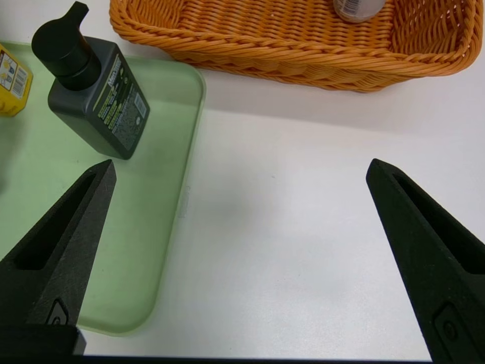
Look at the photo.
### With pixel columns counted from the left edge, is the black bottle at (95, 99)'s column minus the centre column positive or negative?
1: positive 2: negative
2

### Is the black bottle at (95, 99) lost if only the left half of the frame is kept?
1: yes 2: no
2

